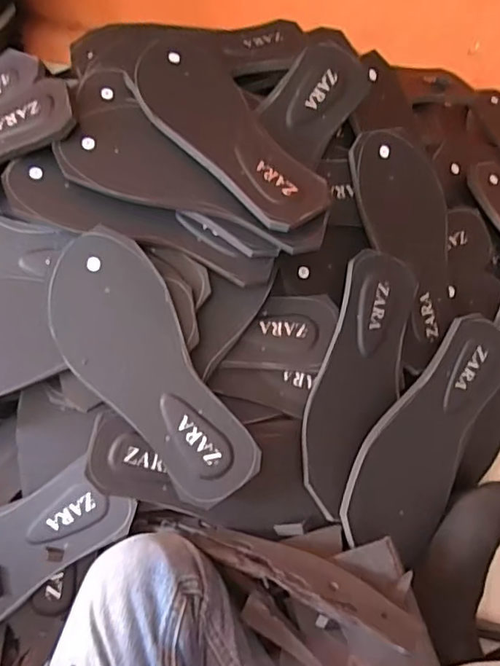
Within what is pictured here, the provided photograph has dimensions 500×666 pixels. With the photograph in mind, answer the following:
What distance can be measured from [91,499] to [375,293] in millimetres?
323

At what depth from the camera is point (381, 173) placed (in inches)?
21.80

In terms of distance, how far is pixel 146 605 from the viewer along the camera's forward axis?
389 millimetres

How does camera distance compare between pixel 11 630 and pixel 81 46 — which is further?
pixel 81 46

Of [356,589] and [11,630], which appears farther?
[11,630]

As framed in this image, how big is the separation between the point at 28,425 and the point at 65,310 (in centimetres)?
13.4

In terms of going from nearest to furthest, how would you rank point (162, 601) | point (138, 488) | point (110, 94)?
1. point (162, 601)
2. point (138, 488)
3. point (110, 94)

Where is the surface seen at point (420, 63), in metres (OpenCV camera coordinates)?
(0.266, -0.421, 0.831)

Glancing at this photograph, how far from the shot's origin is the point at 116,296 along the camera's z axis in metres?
0.456

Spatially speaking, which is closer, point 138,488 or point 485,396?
point 138,488

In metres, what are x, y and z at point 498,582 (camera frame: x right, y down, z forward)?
(0.246, 0.247, 0.528)

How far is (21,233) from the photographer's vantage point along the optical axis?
482 millimetres

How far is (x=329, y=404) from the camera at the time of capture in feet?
1.603

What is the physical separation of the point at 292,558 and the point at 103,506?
0.558 feet

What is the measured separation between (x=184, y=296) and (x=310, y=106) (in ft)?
0.787

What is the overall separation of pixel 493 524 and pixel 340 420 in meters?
0.171

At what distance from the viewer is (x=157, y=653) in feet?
1.232

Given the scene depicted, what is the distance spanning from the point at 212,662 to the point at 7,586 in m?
0.196

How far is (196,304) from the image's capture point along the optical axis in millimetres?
485

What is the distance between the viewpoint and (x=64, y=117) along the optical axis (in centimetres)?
47.8

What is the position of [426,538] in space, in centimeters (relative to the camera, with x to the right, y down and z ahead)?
(16.2, 18.9, 49.0)

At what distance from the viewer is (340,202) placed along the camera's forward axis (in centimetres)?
55.7

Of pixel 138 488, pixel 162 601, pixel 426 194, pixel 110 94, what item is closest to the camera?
pixel 162 601
